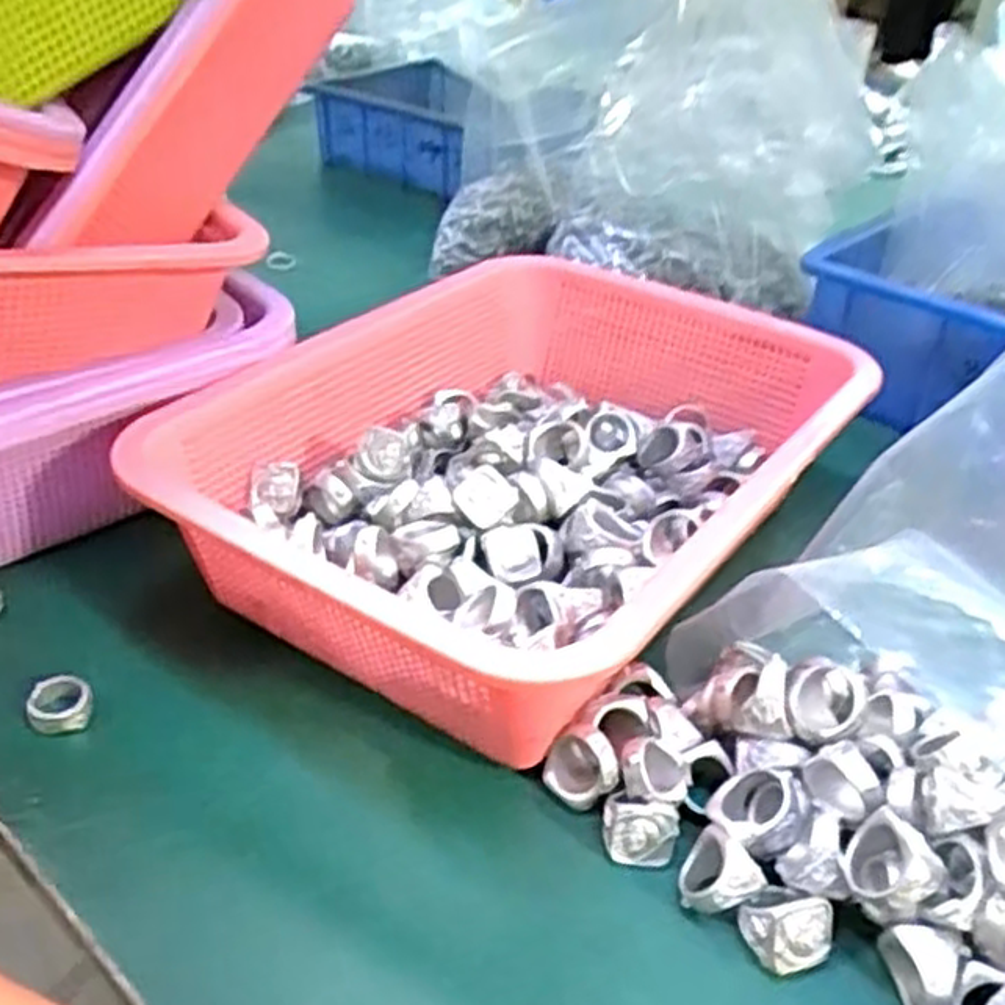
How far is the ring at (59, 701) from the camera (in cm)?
39.2
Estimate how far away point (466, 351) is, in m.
0.432
